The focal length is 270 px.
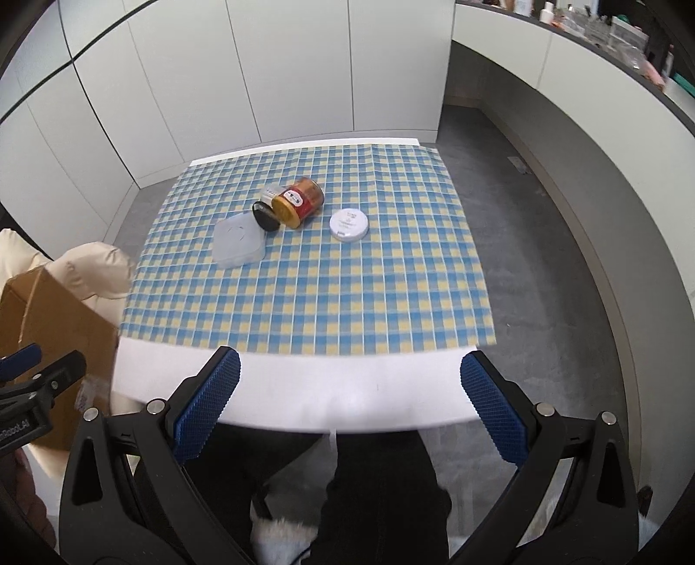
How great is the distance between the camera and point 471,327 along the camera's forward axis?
33.7 cm

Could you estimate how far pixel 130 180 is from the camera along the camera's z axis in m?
1.14

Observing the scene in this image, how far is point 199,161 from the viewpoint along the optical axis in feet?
1.79

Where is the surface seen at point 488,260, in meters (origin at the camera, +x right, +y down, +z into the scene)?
(0.529, -0.084, 0.937)

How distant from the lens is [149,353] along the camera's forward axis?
32.3 cm

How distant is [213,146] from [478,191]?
134.0cm

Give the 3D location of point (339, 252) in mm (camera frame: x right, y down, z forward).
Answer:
(-16, -45, 395)

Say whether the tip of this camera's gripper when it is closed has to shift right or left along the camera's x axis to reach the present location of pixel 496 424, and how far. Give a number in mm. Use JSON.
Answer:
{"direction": "right", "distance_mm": 50}

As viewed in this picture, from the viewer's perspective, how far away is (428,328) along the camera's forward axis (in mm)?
338

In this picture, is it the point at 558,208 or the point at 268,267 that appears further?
the point at 558,208

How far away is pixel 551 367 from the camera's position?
0.73 meters

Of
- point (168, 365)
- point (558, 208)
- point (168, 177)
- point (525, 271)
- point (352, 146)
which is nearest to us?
point (168, 365)

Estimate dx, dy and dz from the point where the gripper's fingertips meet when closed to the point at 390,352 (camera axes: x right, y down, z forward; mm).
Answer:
(49, 50, 196)

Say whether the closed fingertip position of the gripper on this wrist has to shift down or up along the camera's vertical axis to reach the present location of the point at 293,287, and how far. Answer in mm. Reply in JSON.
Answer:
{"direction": "up", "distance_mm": 30}

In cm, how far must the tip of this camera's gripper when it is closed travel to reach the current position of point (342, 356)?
20.3

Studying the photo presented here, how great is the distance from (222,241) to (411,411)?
35.8 centimetres

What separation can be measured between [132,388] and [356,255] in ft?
1.37

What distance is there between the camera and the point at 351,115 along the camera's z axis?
43.96 inches

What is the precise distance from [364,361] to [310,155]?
0.42m

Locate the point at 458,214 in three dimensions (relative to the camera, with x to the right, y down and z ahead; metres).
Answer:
(0.188, -0.120, 0.431)

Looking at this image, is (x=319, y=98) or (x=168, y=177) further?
(x=168, y=177)

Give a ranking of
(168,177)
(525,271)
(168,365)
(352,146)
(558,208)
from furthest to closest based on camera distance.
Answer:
1. (168,177)
2. (558,208)
3. (525,271)
4. (352,146)
5. (168,365)

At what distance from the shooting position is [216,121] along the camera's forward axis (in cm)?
101.6

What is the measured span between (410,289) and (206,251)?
33.3cm

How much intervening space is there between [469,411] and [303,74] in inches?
49.89

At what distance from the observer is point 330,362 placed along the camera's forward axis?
0.32 metres
